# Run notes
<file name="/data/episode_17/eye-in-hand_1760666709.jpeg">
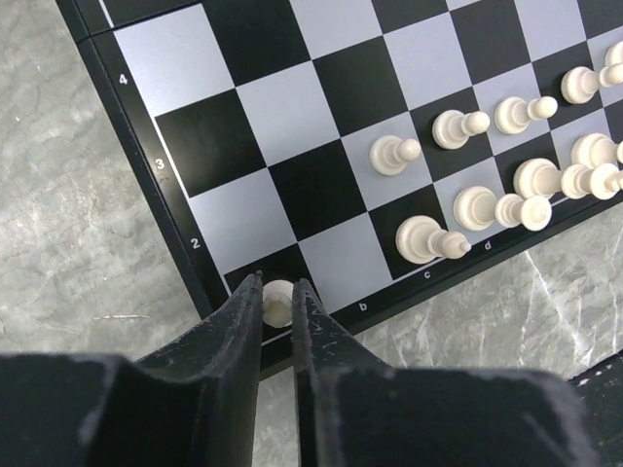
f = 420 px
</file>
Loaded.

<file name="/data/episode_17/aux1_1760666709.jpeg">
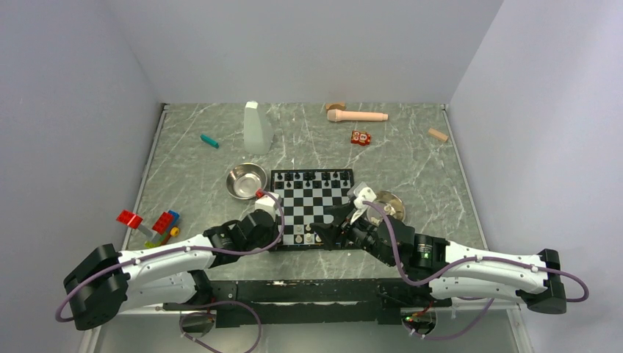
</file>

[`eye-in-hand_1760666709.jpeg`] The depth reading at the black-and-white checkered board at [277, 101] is 16.0 cm.
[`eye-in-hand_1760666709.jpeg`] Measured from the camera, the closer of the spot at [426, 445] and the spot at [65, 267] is the spot at [426, 445].
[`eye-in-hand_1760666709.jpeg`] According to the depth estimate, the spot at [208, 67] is 15.2 cm from the camera.
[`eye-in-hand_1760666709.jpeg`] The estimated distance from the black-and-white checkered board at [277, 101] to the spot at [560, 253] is 16.7 cm.
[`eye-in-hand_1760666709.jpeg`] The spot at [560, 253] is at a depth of 22.1 cm.
